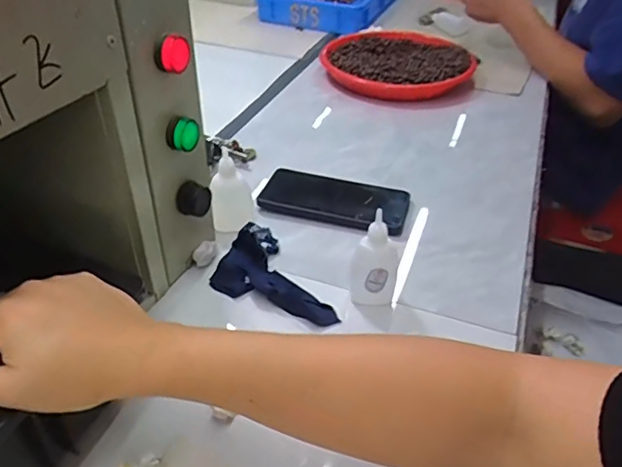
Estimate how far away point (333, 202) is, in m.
0.594
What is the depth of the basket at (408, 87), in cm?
89.6
